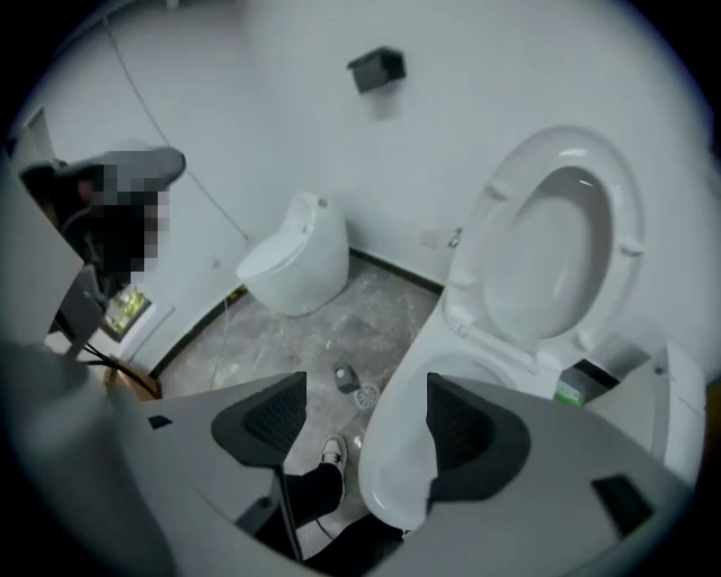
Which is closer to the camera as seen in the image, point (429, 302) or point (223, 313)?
point (429, 302)

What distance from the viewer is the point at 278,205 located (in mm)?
1309

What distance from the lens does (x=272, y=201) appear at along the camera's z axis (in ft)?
4.103

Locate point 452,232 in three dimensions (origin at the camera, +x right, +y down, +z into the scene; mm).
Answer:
(388, -246, 667)

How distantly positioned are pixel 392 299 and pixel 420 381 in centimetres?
67.5

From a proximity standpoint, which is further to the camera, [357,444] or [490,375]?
[357,444]

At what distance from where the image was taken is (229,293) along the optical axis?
1.291 metres

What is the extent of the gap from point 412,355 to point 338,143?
40.78 inches

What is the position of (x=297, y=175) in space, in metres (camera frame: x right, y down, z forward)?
(-0.507, -0.897, 1.145)

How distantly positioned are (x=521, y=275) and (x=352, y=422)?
0.776 m

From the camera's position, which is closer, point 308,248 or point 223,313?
point 308,248

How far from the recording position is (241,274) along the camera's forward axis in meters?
0.780

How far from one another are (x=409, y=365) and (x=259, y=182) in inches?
62.13

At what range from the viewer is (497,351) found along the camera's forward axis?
0.320 metres

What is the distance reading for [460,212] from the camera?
1.919ft

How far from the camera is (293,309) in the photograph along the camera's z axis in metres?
0.992

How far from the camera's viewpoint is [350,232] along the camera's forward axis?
1.209m
